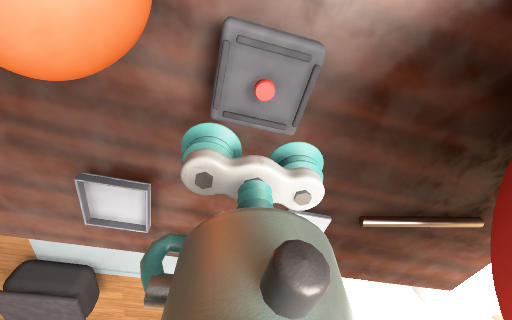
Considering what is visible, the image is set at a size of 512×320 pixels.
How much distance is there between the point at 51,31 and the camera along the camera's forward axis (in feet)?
0.352

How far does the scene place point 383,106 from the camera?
26.2 centimetres

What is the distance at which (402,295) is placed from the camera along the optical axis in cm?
87.9

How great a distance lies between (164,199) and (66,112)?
6.05 inches

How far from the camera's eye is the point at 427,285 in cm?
49.1

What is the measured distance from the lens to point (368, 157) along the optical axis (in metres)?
0.302

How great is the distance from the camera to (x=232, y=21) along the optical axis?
0.186 m

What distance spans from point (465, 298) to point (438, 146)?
0.549 meters

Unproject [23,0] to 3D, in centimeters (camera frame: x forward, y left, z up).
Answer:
(9.7, 9.5, 6.5)

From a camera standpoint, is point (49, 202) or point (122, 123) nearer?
point (122, 123)

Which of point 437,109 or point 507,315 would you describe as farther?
point 437,109

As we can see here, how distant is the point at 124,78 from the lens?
240 mm

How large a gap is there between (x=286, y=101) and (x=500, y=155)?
299 millimetres

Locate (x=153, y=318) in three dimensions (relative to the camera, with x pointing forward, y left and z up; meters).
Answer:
(2.218, 0.956, -1.478)

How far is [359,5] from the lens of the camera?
20.8cm

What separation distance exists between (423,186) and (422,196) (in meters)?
0.020

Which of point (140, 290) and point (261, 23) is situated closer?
point (261, 23)

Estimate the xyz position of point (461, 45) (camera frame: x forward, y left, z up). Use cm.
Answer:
(22.8, -19.7, 11.0)

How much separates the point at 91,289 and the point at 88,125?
1.930 meters

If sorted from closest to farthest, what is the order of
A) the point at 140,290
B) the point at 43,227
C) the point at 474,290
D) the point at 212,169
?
the point at 212,169, the point at 43,227, the point at 474,290, the point at 140,290

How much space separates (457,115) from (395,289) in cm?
82.3

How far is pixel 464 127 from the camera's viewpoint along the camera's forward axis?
0.279m

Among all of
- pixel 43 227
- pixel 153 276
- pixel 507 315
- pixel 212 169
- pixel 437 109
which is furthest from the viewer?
pixel 43 227
